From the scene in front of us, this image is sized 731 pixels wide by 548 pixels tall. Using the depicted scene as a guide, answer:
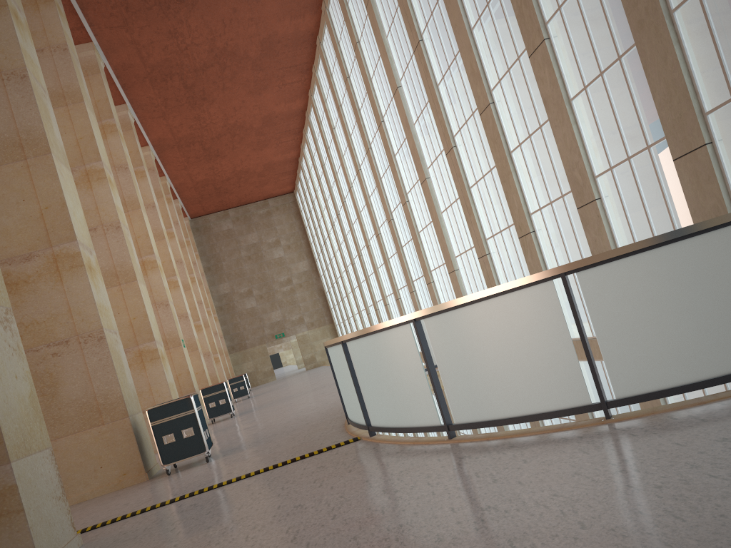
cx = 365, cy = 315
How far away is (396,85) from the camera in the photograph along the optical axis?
23.1 meters

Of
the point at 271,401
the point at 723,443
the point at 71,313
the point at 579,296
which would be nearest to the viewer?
the point at 723,443

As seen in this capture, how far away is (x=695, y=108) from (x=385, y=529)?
8.25 m

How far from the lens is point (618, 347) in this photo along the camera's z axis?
676 cm

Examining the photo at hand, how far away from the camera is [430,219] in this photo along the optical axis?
24284mm

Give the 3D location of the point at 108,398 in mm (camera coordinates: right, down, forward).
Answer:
(-5704, 1848, 14039)

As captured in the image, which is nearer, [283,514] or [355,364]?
[283,514]

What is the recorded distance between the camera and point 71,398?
1395 cm

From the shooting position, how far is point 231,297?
61.2m

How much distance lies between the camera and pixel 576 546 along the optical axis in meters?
4.00

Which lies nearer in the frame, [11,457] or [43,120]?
[11,457]

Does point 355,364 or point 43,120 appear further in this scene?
point 43,120

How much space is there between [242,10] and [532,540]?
29.5 meters

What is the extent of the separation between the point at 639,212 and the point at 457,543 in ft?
30.7

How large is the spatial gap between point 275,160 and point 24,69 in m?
37.7

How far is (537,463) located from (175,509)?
586cm

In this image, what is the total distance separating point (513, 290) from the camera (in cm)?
726

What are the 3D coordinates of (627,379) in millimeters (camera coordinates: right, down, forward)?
(2806, 691, 6756)

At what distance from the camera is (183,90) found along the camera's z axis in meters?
34.5

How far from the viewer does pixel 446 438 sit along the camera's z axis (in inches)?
334

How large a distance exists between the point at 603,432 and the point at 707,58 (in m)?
6.42

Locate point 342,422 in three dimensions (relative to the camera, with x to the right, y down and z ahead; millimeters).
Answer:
(-507, 2332, 13803)

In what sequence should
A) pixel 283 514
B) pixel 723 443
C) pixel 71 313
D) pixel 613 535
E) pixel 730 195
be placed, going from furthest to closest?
pixel 71 313 → pixel 730 195 → pixel 283 514 → pixel 723 443 → pixel 613 535
